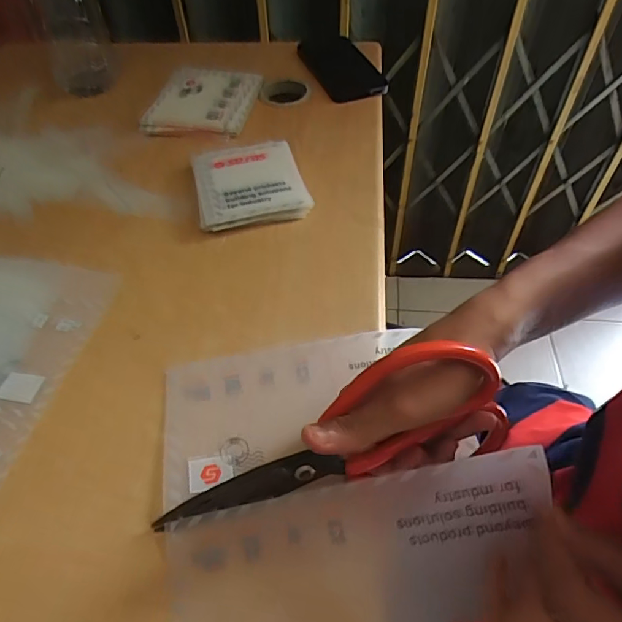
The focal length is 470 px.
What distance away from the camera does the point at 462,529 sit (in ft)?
0.78

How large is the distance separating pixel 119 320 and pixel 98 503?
0.14 meters

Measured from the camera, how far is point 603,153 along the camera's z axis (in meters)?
1.08

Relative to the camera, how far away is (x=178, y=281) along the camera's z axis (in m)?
0.40

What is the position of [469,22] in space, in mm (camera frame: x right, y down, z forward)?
(340, -619, 1001)

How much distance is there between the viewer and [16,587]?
0.864 ft

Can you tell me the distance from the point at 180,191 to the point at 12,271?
0.553ft

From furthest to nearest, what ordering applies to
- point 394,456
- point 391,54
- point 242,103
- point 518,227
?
point 518,227 → point 391,54 → point 242,103 → point 394,456

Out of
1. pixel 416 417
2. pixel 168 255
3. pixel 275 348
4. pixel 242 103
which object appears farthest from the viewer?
pixel 242 103

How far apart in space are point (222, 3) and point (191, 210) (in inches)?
24.83

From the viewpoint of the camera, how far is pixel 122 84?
0.59 metres

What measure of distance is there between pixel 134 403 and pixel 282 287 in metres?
0.15

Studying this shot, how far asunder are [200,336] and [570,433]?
34.3cm

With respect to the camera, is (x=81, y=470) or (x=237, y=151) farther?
(x=237, y=151)

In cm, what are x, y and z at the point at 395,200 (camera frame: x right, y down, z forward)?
(21.8, -28.5, 120.8)

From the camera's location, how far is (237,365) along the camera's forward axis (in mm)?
347

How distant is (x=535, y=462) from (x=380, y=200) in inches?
12.16

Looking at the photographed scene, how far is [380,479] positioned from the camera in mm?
248

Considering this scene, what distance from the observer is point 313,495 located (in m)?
0.26

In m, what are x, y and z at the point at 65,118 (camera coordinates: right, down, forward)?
(-0.288, -0.226, 0.548)

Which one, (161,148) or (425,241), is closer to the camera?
(161,148)

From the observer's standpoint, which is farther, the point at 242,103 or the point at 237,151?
the point at 242,103

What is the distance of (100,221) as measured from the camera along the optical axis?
45.7cm
